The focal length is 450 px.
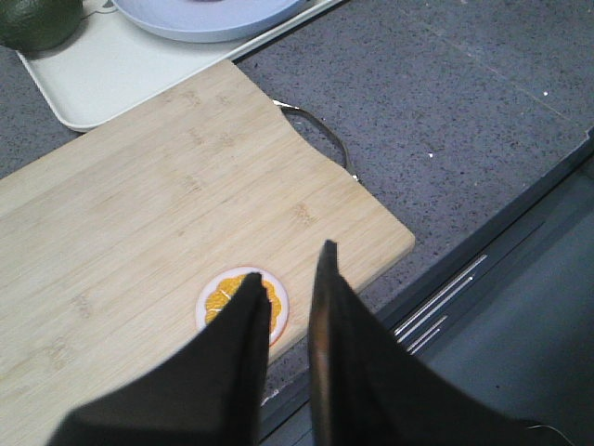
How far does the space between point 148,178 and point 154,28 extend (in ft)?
0.56

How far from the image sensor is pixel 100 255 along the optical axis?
314mm

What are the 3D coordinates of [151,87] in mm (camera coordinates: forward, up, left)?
(417, 104, 133)

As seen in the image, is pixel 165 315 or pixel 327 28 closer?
pixel 165 315

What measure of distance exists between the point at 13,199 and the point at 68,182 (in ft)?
0.13

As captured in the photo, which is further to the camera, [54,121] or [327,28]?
[327,28]

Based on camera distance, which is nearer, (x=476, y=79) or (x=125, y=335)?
(x=125, y=335)

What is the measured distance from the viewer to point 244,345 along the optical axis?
0.08 m

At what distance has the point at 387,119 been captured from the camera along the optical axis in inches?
15.00

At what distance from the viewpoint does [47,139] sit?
396 millimetres

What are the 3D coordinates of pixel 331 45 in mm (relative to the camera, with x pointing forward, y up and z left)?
(434, 149, -32)

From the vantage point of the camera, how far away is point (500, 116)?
0.37m

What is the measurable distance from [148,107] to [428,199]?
241mm

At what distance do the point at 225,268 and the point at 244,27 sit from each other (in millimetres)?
228

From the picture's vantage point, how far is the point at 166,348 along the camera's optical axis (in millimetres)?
277

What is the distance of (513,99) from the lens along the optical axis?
382 mm

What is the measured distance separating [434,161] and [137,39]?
1.024ft

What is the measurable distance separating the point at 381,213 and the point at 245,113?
0.14 metres

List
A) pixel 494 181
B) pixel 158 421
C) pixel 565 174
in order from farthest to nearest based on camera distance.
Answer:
pixel 565 174, pixel 494 181, pixel 158 421

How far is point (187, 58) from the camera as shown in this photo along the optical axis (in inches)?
17.15

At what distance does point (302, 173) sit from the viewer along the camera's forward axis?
0.34 meters

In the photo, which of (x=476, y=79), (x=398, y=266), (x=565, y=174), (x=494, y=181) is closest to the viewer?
(x=398, y=266)

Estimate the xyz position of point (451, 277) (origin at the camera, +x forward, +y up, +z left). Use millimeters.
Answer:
(333, -55, -112)
